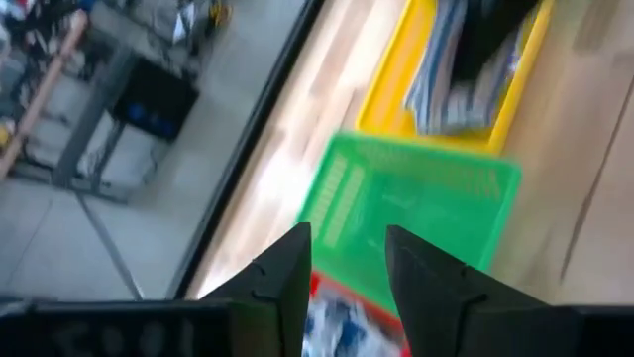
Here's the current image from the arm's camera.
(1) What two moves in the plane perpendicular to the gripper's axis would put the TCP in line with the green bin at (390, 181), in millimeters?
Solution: 54 mm to the right and 46 mm down
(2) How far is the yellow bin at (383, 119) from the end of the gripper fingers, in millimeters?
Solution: 198 mm
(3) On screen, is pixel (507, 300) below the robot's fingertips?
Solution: yes
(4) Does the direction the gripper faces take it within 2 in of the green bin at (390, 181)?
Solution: no
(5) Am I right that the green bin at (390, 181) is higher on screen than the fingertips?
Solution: yes
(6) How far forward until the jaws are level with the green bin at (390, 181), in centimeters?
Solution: 18 cm
